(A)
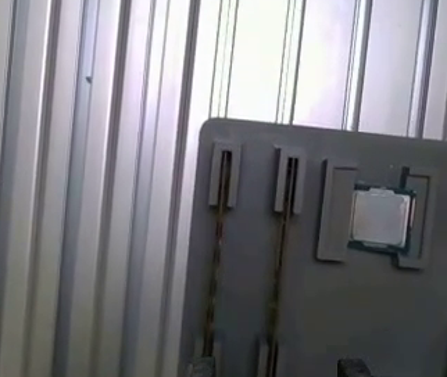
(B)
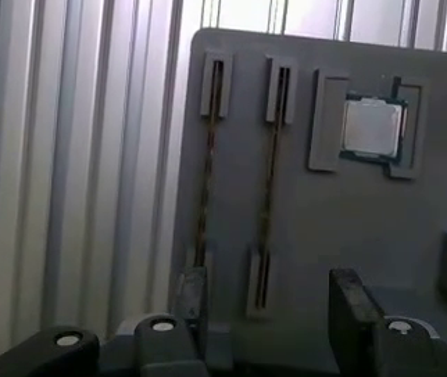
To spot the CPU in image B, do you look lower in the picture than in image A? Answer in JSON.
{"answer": "no"}

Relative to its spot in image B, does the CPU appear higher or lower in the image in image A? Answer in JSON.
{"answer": "lower"}

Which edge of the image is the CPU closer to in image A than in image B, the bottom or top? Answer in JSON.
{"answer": "bottom"}

